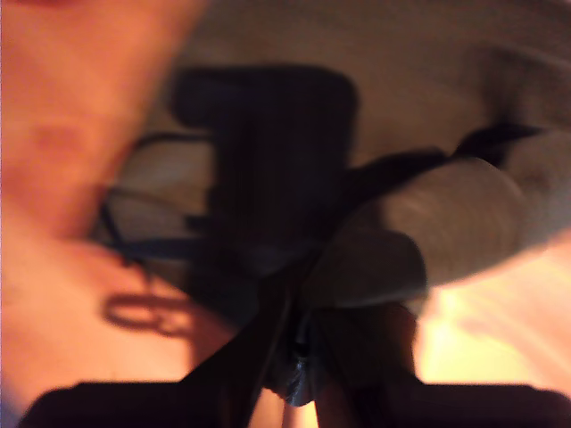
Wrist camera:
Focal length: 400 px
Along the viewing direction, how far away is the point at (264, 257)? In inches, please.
Maybe 9in.
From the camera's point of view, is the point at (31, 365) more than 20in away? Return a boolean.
false
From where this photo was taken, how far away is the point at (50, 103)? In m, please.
Maybe 0.24m.
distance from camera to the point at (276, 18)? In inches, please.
Looks like 9in.
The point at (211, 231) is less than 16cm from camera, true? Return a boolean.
false
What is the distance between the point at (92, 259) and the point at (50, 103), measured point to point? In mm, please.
That's roughly 96mm.
